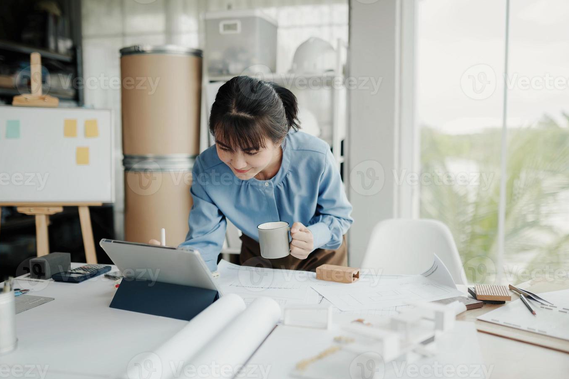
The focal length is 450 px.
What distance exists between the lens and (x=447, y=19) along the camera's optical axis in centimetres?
308

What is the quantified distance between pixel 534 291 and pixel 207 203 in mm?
998

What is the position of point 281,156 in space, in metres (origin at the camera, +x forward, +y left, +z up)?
(1.54, 0.01, 0.11)

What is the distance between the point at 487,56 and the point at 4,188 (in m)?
3.04

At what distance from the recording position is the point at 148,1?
11.9ft

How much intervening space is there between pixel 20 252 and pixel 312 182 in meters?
2.80

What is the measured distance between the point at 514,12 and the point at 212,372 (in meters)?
2.77

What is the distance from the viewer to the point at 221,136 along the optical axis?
4.15 feet

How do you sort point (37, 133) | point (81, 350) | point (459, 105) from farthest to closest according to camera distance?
point (459, 105) → point (37, 133) → point (81, 350)

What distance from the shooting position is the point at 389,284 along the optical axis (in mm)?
1232

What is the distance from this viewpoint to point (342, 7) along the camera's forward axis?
3190 millimetres

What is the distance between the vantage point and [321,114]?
2.70 metres

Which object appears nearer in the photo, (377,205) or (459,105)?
(377,205)

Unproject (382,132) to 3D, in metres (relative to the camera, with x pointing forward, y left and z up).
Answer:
(2.65, -0.58, 0.33)

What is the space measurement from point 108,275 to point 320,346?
2.71 feet

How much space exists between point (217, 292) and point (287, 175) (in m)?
0.62

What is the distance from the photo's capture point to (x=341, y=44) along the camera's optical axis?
2.61 meters

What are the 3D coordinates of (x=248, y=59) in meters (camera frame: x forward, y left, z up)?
(2.78, 0.22, 0.80)

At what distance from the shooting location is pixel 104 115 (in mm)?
2576

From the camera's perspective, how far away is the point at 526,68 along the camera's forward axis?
2813 mm

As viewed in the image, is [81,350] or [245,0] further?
[245,0]

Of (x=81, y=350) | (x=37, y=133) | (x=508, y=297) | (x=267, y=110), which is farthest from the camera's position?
(x=37, y=133)

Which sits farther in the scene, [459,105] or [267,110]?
[459,105]
